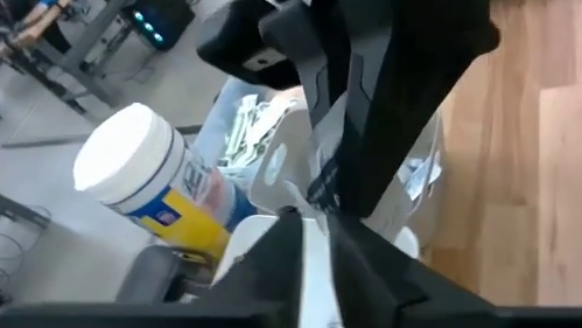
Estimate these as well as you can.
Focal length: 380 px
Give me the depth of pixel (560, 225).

The camera is 32.5 cm from pixel (560, 225).

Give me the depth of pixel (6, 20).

The camera is 299.3 cm from pixel (6, 20).

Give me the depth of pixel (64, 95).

The camera is 335.6 cm from pixel (64, 95).

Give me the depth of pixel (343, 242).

The camera is 8.5 cm from pixel (343, 242).

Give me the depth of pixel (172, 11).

The camera is 333.1 cm from pixel (172, 11).

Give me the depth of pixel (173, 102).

The camera is 277.4 cm from pixel (173, 102).

